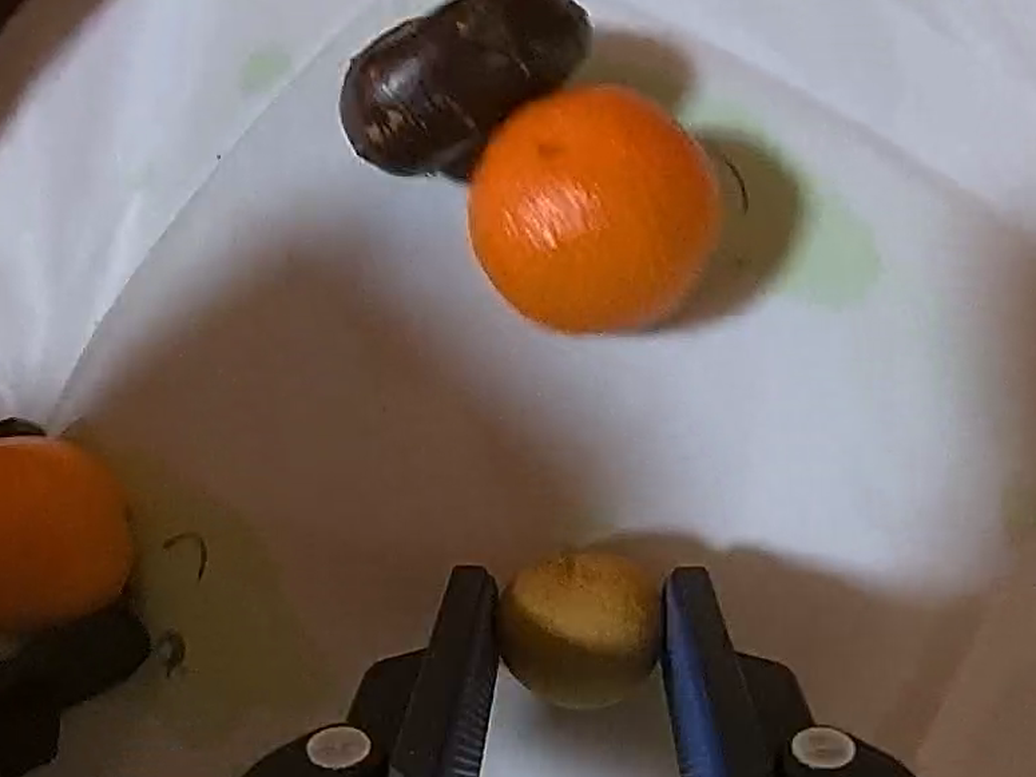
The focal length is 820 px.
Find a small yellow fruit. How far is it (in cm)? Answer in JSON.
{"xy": [576, 618], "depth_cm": 10.9}
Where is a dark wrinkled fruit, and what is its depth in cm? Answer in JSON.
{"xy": [435, 87], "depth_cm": 12.2}
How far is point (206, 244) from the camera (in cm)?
14.8
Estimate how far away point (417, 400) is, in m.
0.139
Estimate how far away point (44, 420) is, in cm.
13.8
